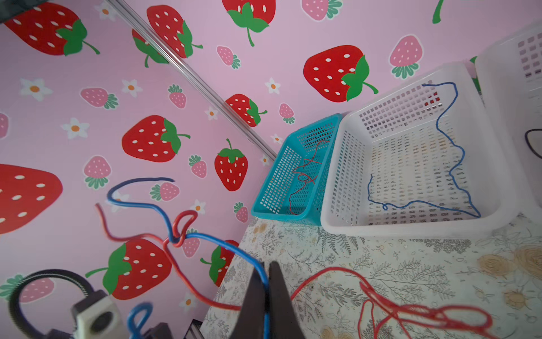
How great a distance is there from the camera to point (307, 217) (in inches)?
18.52

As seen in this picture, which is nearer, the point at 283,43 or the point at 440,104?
the point at 440,104

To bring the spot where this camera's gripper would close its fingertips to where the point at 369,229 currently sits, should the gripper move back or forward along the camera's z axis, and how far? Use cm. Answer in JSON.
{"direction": "forward", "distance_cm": 21.1}

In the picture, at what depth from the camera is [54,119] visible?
0.564 meters

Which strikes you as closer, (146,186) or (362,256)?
(362,256)

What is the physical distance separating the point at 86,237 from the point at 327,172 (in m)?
0.724

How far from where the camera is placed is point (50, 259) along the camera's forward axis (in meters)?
0.517

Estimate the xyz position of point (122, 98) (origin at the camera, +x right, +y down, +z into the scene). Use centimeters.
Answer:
(-51.4, -22.0, 67.2)

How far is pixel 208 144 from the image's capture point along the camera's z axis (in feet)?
2.720

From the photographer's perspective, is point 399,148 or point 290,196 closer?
point 399,148

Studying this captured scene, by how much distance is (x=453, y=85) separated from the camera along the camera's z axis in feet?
1.251

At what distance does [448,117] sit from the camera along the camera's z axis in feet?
1.389

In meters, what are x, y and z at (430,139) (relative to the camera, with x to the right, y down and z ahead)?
(0.368, -0.054, 0.430)

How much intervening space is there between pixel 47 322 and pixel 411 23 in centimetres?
112.0

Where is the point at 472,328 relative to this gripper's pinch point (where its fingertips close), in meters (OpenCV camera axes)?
(0.266, 0.147, 0.151)

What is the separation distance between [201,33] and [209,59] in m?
0.085

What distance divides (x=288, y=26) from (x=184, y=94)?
19.71 inches

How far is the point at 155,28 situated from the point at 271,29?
49.5 cm

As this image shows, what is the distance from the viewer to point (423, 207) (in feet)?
1.180

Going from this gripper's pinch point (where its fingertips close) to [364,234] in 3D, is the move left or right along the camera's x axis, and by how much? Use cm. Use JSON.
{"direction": "right", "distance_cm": 15.8}

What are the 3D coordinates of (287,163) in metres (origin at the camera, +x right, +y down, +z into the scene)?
(0.078, -0.005, 0.746)

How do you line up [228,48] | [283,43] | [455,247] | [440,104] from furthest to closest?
[228,48]
[283,43]
[440,104]
[455,247]

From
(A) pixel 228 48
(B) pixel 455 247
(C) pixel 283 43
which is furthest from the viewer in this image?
(A) pixel 228 48

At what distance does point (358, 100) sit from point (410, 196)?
0.323m

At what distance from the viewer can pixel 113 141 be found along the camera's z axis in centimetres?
63.7

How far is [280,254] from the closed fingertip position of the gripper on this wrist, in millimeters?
519

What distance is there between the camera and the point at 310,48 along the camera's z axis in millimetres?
546
